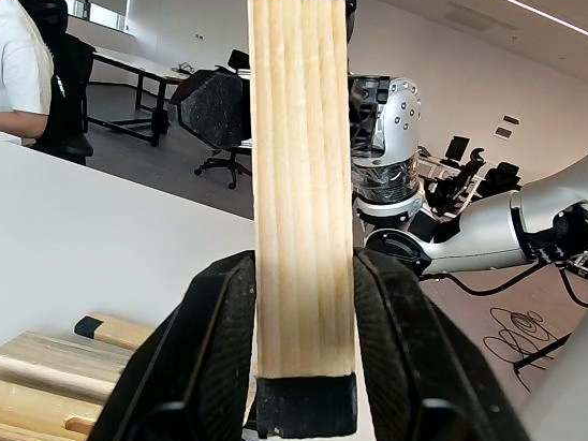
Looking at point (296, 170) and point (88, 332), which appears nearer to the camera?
point (296, 170)

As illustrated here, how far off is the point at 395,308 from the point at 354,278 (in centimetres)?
3.1

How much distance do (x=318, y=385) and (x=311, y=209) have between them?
0.052 metres

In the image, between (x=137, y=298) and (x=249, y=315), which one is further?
(x=137, y=298)

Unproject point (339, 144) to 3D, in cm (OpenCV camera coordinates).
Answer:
(1.4, -2.4, 10.2)

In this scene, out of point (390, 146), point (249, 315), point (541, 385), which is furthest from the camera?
point (390, 146)

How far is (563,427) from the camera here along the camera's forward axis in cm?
17.5

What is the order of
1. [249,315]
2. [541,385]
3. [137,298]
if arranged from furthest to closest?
[137,298] > [541,385] > [249,315]

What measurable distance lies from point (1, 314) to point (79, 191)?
29.8 cm

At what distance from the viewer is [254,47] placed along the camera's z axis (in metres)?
0.104

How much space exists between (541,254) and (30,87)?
117.9cm

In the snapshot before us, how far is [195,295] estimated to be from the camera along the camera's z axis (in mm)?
70

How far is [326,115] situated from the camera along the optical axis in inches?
4.06

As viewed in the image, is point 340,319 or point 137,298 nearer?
point 340,319

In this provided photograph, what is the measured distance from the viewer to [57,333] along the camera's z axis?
308 mm

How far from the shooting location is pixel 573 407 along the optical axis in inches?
6.92

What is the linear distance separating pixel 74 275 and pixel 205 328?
403mm

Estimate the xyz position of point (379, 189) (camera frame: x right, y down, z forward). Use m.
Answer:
(0.080, -0.029, 0.307)

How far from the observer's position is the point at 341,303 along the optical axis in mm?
96

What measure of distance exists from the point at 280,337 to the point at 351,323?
2.2 centimetres

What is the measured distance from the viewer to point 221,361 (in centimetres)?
6.1

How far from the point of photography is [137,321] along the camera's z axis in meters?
0.351

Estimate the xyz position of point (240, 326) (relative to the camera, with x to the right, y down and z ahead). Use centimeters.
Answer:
(-1.3, 2.5, 7.6)
